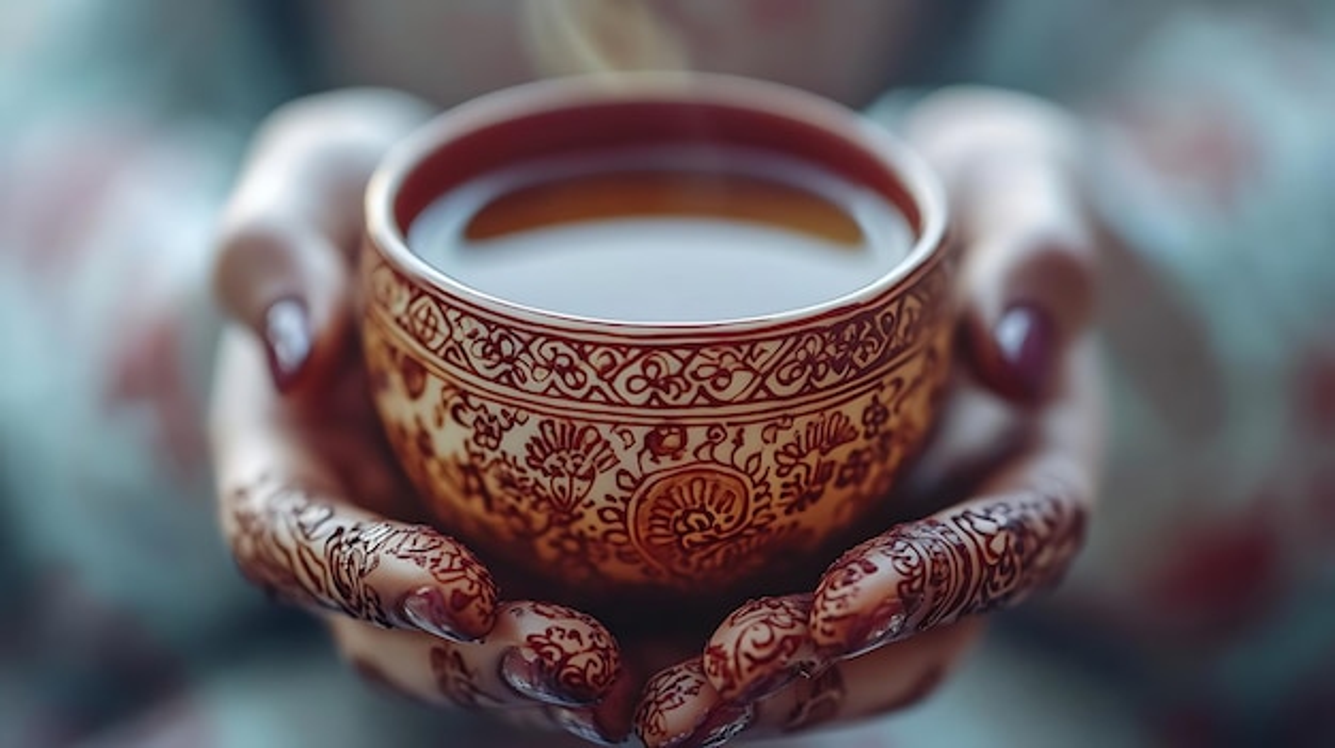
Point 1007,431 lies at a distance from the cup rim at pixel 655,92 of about 88 mm.
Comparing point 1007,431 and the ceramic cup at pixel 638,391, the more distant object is point 1007,431.
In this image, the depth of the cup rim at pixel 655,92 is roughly 382 mm.
